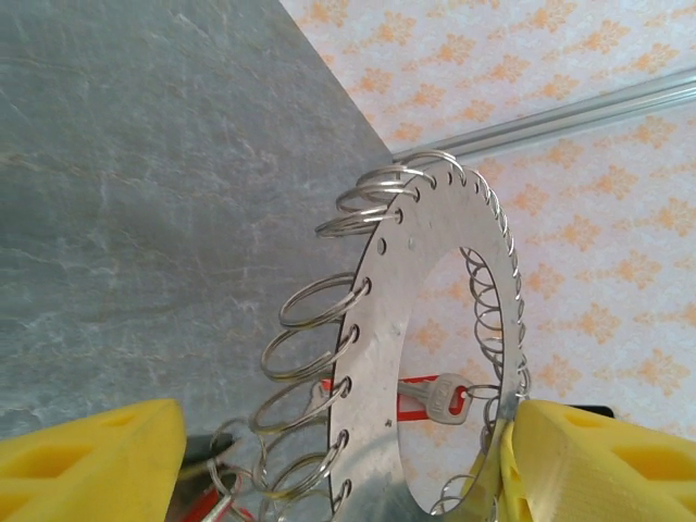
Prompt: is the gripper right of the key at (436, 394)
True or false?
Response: False.

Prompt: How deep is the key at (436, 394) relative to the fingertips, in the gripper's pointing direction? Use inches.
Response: Around 3.2 inches forward.

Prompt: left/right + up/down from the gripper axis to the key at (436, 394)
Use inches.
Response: You'd move 1.6 inches right and 2.7 inches down.

